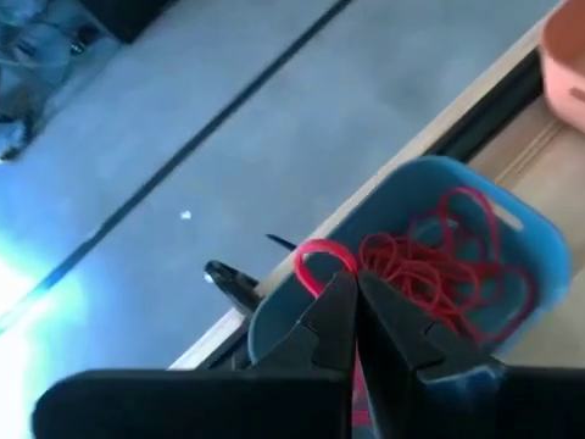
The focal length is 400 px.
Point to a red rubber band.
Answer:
[322,259]

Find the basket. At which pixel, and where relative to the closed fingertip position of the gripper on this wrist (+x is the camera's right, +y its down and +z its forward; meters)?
(502, 264), offset (0.105, 0.006, 0.113)

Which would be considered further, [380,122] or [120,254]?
[120,254]

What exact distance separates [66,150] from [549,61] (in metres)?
2.42

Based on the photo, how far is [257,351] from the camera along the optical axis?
217mm

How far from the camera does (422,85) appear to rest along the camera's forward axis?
1342 mm

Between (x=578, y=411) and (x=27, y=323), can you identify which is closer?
(x=578, y=411)

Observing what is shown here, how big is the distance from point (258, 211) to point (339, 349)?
139.3 centimetres

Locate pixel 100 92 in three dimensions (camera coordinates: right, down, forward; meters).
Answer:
(-1.072, -0.714, 2.291)

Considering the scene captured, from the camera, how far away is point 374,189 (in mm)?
218

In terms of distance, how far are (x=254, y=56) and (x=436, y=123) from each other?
1.71 metres

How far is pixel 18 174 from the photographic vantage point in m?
2.32

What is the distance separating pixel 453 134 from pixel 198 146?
1.59 m

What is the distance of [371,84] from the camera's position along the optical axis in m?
1.45

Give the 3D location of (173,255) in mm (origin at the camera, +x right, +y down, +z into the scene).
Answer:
(-454, 138, 1553)

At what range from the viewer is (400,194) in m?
0.23

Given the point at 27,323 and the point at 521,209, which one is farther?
the point at 27,323

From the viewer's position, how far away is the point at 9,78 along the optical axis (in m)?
2.72

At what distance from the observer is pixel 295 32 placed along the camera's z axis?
1.76 m
